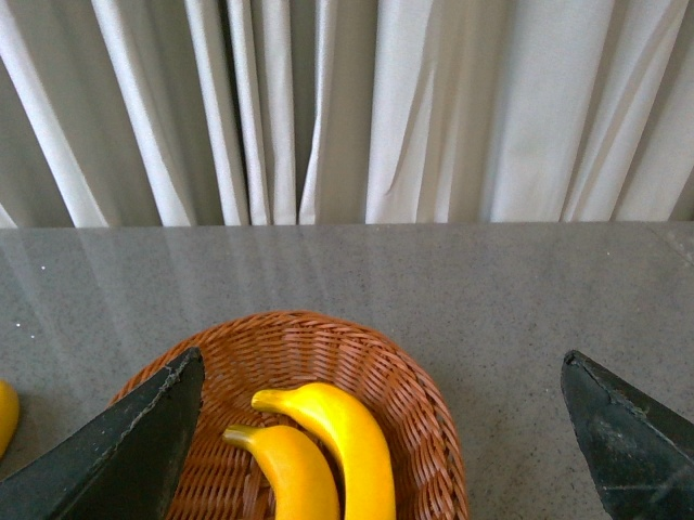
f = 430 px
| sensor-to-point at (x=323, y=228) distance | 25.4 in |
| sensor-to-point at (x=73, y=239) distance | 24.8 in |
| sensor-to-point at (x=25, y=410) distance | 14.7 in |
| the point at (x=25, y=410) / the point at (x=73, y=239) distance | 12.9 in |
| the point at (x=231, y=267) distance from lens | 22.1 in |
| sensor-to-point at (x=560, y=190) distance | 23.6 in |
